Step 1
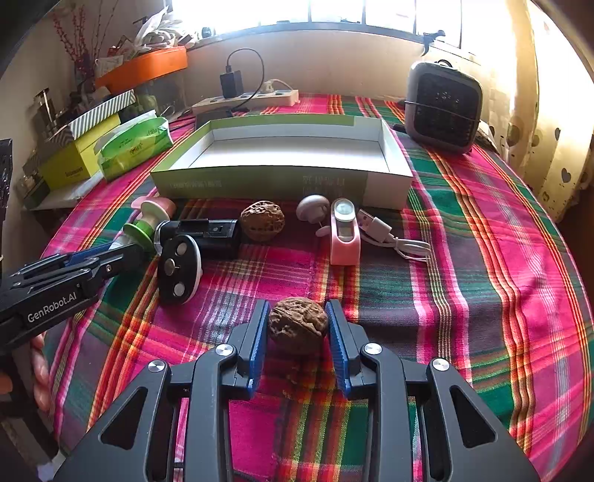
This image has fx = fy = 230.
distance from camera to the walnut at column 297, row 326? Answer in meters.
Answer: ~0.100 m
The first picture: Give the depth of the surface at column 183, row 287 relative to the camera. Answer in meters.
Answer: ~0.126 m
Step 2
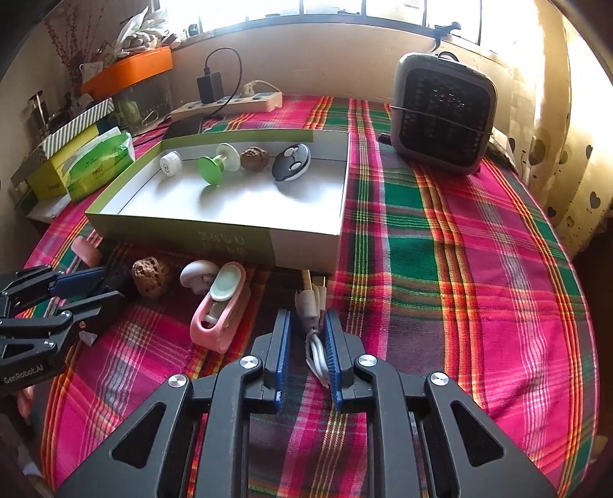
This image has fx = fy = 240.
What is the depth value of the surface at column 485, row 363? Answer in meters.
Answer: ~0.101 m
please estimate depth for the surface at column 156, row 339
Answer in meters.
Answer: ~0.119 m
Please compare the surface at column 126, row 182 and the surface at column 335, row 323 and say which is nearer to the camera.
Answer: the surface at column 335, row 323
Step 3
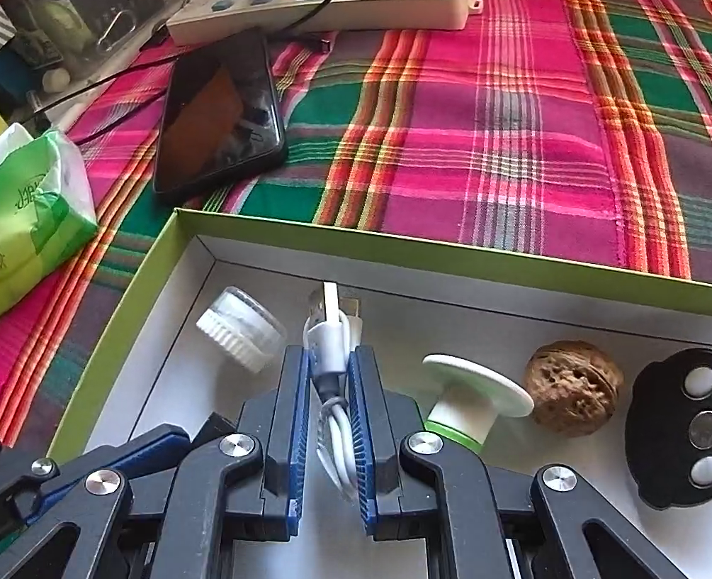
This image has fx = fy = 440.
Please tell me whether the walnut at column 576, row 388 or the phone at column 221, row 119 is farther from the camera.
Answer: the phone
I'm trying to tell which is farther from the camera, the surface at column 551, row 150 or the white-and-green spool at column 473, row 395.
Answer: the surface at column 551, row 150
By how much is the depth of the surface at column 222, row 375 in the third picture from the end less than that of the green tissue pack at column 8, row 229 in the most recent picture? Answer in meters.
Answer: 0.108 m
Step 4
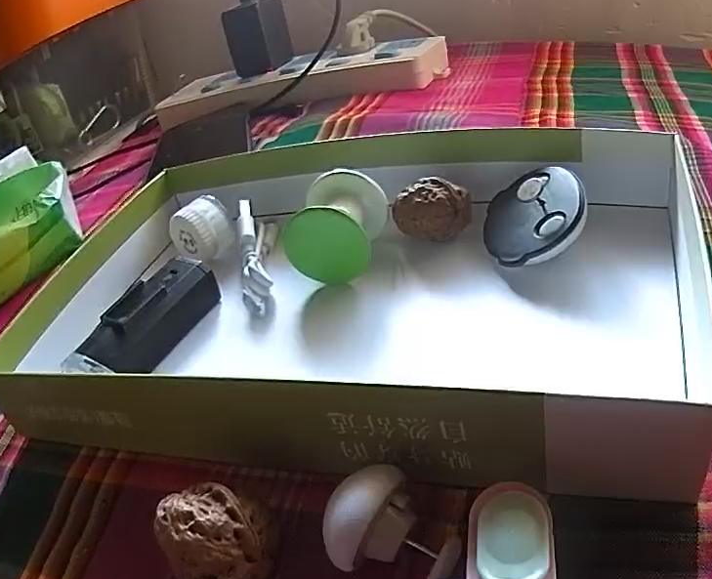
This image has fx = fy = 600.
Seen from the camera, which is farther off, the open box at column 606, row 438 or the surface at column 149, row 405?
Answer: the surface at column 149, row 405
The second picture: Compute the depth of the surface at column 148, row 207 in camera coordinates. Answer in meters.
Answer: ~0.203 m
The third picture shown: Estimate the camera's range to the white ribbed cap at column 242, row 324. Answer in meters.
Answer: ~0.132 m
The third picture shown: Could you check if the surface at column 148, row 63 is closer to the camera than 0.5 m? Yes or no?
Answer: yes
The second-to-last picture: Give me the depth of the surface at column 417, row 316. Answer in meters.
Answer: ~0.148 m
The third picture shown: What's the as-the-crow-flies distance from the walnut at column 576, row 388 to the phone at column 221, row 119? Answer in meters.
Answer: ~0.215 m
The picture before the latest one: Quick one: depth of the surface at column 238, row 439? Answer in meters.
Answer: ~0.081 m
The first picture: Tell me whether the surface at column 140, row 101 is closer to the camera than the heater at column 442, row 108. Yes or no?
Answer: no
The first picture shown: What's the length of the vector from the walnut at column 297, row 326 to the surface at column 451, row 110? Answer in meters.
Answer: ~0.335 m
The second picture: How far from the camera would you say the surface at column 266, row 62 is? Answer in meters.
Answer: ~0.420 m
